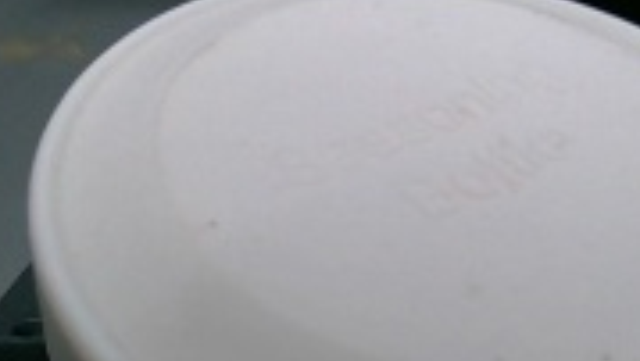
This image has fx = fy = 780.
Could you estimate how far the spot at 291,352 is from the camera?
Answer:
64 millimetres
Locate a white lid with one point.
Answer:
459,273
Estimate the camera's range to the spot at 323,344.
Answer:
64 millimetres
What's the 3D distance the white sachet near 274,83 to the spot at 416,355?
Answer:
I'd need a view that shows the white sachet, and this one doesn't.
